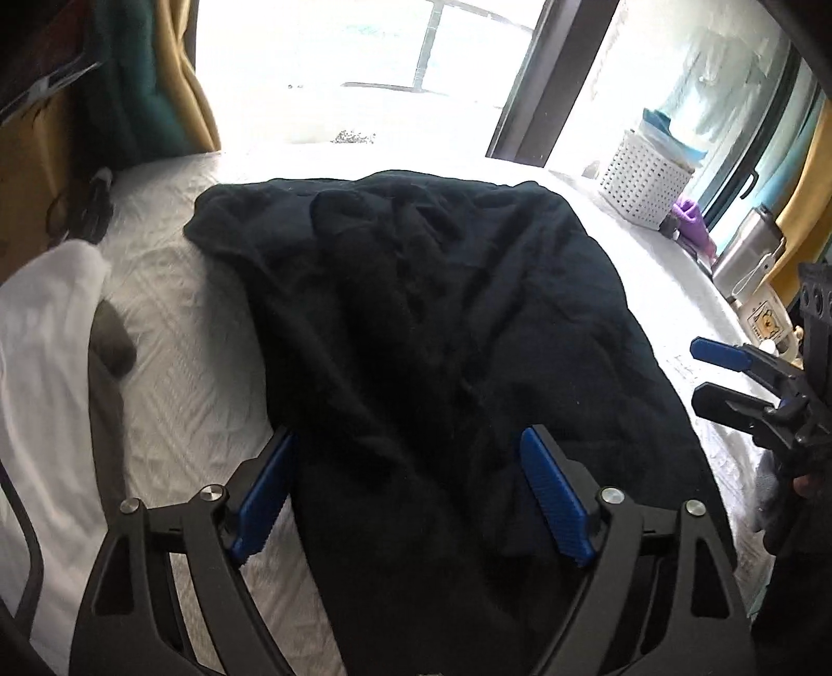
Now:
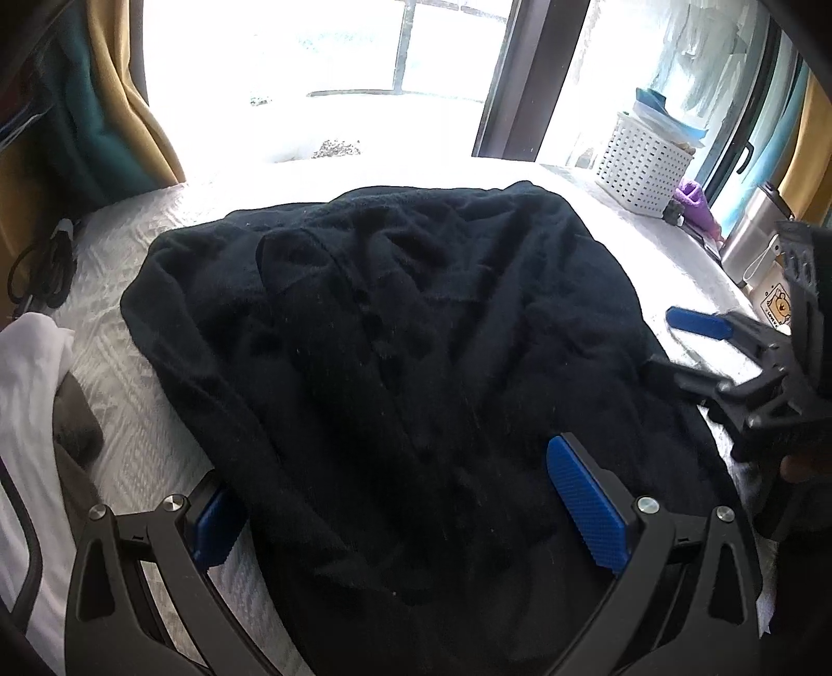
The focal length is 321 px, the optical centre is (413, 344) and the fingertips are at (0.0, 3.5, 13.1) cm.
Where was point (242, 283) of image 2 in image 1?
[291, 232]
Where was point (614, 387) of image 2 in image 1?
[595, 347]
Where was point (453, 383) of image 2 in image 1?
[463, 324]
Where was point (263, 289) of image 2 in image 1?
[313, 237]
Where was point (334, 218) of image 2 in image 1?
[376, 187]
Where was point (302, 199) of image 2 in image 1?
[333, 176]
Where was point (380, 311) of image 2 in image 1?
[411, 261]
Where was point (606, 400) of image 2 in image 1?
[587, 354]
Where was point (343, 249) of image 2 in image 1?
[384, 211]
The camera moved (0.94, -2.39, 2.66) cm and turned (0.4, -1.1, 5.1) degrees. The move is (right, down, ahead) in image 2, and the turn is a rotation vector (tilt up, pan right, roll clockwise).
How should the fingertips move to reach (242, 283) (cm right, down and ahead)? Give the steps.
Match in image 1: (291, 232)
Lens distortion: too large to triangulate
Depth ≈ 11.6 cm
Right of the camera ≈ -7.0 cm
Down from the camera ≈ -2.5 cm
From the fingertips = (right, down, depth) - fingertips = (-7.0, -2.5, 11.6) - (0.0, 3.5, 13.1) = (-7.0, -6.0, -1.5) cm
Between the fingers? no
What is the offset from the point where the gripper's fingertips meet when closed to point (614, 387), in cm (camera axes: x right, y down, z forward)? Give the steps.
Match in image 1: (595, 347)
Lens distortion: too large to triangulate
Depth ≈ 11.3 cm
Right of the camera ≈ 8.4 cm
Down from the camera ≈ 1.8 cm
From the fingertips = (right, down, depth) - fingertips = (8.4, 1.8, 11.3) - (0.0, 3.5, 13.1) = (8.4, -1.7, -1.8) cm
Between the fingers? no
